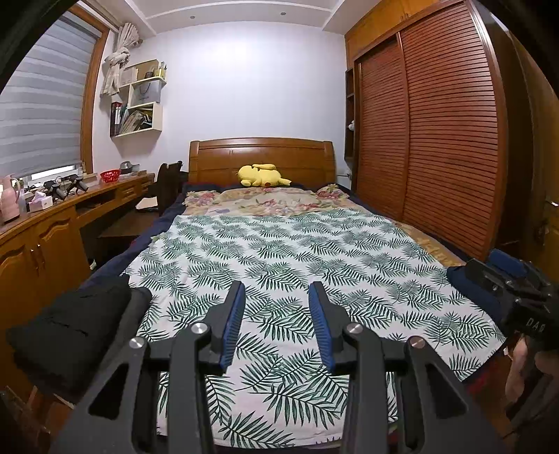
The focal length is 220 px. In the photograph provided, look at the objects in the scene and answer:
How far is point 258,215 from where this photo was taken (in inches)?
51.68

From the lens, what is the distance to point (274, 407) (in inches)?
10.06

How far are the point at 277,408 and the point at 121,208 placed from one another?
183.2 centimetres

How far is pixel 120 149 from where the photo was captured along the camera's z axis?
1751 mm

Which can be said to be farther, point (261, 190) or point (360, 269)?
point (261, 190)

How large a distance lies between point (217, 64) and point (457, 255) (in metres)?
2.515

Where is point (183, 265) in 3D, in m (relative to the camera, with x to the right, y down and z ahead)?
(-0.329, 0.115, 0.698)

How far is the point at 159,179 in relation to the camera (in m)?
1.262

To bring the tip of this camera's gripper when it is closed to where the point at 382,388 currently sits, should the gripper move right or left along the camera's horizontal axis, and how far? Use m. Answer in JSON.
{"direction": "right", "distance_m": 0.030}

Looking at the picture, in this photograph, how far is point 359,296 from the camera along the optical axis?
1.866ft

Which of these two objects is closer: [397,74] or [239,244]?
[239,244]

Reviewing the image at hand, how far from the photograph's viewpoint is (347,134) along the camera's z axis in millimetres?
2076

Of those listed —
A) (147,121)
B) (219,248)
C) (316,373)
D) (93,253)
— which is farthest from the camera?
(147,121)

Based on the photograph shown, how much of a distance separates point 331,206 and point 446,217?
845 millimetres

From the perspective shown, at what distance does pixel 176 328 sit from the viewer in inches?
16.69

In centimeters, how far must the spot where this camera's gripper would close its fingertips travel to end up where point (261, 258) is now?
66.5

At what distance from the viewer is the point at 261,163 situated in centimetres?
200.6

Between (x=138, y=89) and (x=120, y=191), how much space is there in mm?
1125

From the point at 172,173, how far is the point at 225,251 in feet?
3.143

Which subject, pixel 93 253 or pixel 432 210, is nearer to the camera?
pixel 432 210

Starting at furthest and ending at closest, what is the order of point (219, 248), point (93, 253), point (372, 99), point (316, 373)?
point (372, 99), point (93, 253), point (219, 248), point (316, 373)

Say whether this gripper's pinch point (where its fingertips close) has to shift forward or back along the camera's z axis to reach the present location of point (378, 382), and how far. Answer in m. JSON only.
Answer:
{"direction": "back", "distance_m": 0.084}

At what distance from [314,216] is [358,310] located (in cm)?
80.6

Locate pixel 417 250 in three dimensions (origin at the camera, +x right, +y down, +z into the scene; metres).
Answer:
(0.574, 0.074, 0.752)

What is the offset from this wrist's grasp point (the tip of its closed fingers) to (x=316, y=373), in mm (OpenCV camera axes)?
(70, 222, 197)

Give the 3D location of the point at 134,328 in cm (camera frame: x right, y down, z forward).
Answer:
(-31.6, 21.3, 36.2)

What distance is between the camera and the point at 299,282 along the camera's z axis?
0.647 m
